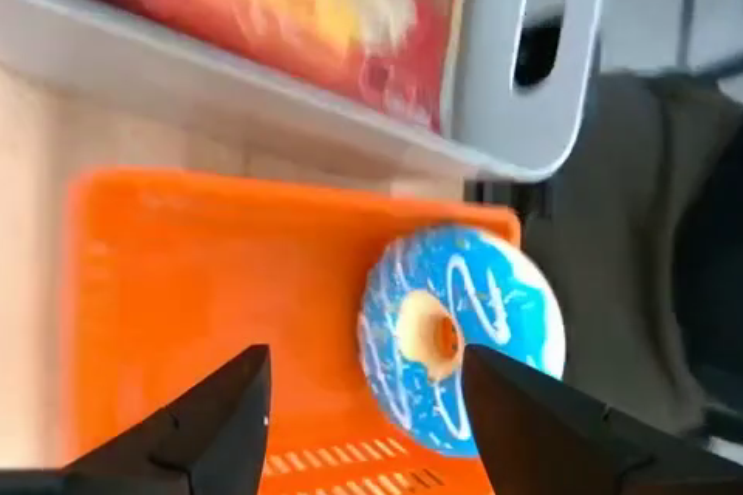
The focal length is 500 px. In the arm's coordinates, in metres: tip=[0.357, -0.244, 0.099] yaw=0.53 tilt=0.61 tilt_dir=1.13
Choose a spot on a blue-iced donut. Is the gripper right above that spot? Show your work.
Blue-iced donut: pixel (451, 274)
Spot straight below the gripper: (220, 319)
Error right in the picture ~ 0.057 m
Error up in the picture ~ 0.019 m
Picture right, in the arm's axes = (cos(yaw), sin(yaw)) = (cos(0.53), sin(0.53)) = (0.863, 0.506)
Picture up, in the arm's axes = (-sin(yaw), cos(yaw)) = (-0.506, 0.863)
Move = error right * picture right + error up * picture up = 0.057 * (0.863, 0.506) + 0.019 * (-0.506, 0.863) = (0.040, 0.045) m
Goal = tip + move = (0.357, -0.244) + (0.040, 0.045) = (0.397, -0.199) m
Distance to move = sqrt(0.040**2 + 0.045**2) = 0.060 m
Lined up (within 0.02 m)? 0.060 >= 0.02, so no
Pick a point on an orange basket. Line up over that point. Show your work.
Orange basket: pixel (220, 262)
Spot straight below the gripper: (220, 319)
Error right in the picture ~ 0.000 m
Error up in the picture ~ 0.022 m
Picture right, in the arm's axes = (cos(yaw), sin(yaw)) = (cos(0.53), sin(0.53)) = (0.863, 0.506)
Picture up, in the arm's axes = (-sin(yaw), cos(yaw)) = (-0.506, 0.863)
Move = error right * picture right + error up * picture up = 0.000 * (0.863, 0.506) + 0.022 * (-0.506, 0.863) = (-0.011, 0.019) m
Goal = tip + move = (0.357, -0.244) + (-0.011, 0.019) = (0.346, -0.225) m
Distance to move = sqrt((-0.011)**2 + 0.019**2) = 0.022 m
Already lined up (within 0.02 m)? 0.022 >= 0.02, so no
